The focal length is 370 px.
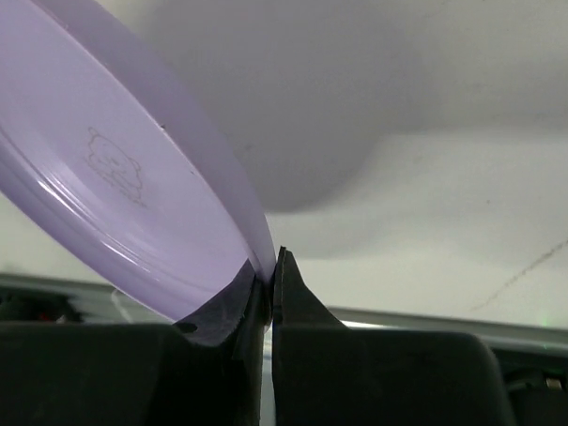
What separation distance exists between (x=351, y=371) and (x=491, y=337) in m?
0.252

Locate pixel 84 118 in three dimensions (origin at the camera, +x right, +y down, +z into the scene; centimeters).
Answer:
(-7.8, -3.7, 14.3)

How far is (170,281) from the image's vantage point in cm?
21.3

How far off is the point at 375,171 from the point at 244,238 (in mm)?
121

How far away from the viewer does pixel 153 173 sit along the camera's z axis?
149mm

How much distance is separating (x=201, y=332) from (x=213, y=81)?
172 millimetres

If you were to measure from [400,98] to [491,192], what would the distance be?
0.068 m

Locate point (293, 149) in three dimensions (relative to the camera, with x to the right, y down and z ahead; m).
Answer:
(0.005, -0.037, 0.217)

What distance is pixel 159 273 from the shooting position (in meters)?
0.214

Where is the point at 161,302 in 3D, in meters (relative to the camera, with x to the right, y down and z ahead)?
(-0.073, 0.054, 0.220)

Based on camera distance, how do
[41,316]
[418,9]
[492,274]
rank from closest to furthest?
[418,9], [492,274], [41,316]

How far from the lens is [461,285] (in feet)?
0.745

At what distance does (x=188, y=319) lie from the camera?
8.1 centimetres

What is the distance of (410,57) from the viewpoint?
0.167 meters

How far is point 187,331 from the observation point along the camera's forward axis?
0.233 feet

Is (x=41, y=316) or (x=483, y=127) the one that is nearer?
(x=483, y=127)

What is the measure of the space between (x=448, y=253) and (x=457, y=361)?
8.03 inches

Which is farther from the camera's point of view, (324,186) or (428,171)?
(324,186)

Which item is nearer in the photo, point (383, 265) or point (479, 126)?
point (479, 126)

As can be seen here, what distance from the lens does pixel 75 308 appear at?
471mm

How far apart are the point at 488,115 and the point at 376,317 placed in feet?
0.536

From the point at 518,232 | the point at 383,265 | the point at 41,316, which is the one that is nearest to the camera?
the point at 518,232

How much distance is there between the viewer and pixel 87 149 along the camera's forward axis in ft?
0.530
